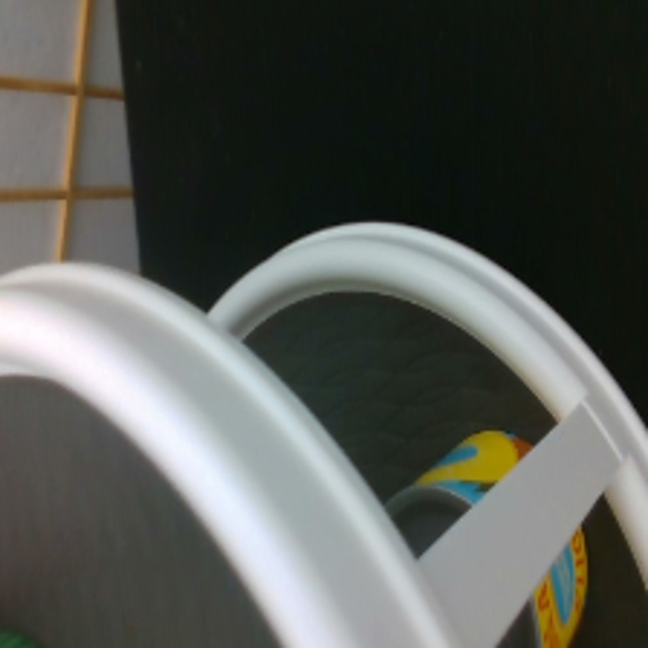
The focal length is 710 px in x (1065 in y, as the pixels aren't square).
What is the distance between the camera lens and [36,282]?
18.3 cm

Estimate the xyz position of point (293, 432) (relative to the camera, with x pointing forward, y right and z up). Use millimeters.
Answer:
(144, -8, -15)

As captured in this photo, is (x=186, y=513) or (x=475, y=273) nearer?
(x=186, y=513)

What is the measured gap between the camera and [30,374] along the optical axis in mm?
182

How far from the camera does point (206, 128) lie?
0.375 m

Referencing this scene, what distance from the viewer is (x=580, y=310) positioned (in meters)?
0.278

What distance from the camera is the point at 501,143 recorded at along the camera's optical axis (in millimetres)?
288

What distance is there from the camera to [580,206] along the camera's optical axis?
0.274 metres

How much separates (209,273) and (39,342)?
21.6 cm

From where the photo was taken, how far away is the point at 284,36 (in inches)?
13.38

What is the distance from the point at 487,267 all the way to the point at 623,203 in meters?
0.051

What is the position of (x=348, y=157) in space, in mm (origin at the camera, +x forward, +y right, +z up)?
(328, 7, 52)

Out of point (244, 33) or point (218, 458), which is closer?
point (218, 458)

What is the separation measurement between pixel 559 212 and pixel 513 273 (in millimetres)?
25

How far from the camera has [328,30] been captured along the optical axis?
0.326m

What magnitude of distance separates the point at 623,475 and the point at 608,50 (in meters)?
0.102

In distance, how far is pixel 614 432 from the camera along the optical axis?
9.50 inches

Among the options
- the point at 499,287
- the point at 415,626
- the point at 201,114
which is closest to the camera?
the point at 415,626

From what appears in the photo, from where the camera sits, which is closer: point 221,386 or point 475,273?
point 221,386

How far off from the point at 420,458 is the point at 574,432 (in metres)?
0.099

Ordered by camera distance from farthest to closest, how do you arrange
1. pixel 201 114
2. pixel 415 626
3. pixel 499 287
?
pixel 201 114, pixel 499 287, pixel 415 626

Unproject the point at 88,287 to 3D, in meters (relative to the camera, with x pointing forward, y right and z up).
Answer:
(0.173, -0.060, 0.006)
